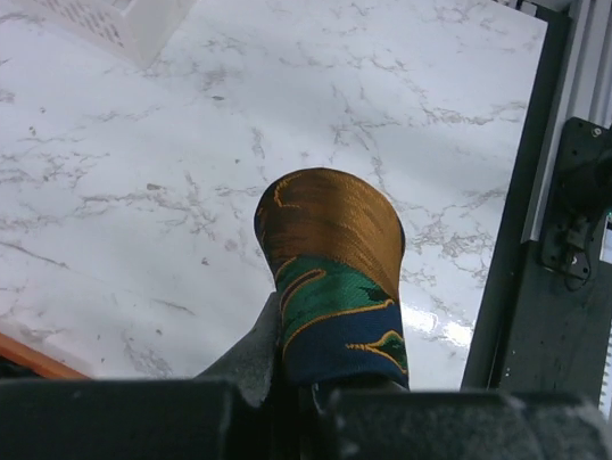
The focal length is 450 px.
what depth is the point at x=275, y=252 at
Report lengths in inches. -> roughly 4.2 inches
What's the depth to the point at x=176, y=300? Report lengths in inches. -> roughly 18.0 inches
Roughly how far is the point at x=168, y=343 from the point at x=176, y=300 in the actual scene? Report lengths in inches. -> roughly 1.7 inches
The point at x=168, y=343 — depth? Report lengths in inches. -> roughly 17.5 inches
